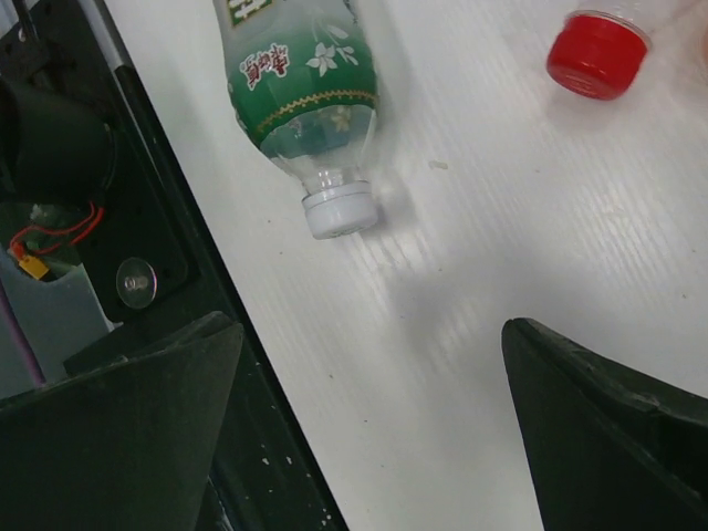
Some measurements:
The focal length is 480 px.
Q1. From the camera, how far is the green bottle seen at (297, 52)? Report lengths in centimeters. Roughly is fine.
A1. 18

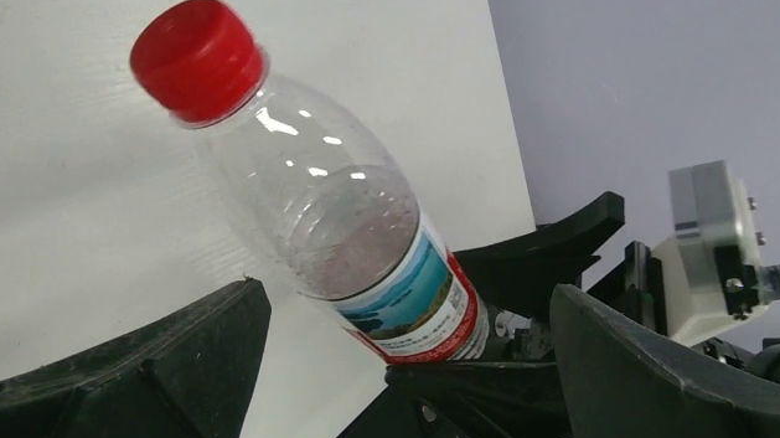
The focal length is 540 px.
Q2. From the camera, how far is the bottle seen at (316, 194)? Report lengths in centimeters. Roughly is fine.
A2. 19

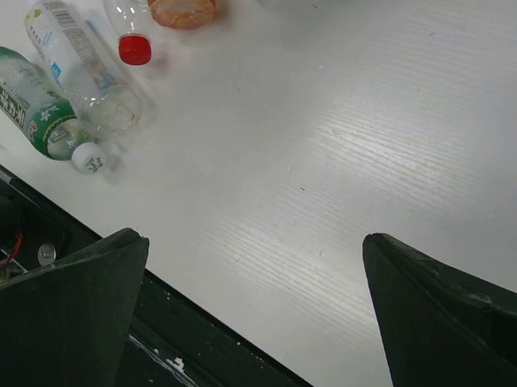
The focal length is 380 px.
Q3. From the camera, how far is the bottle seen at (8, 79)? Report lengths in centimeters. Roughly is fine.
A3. 43

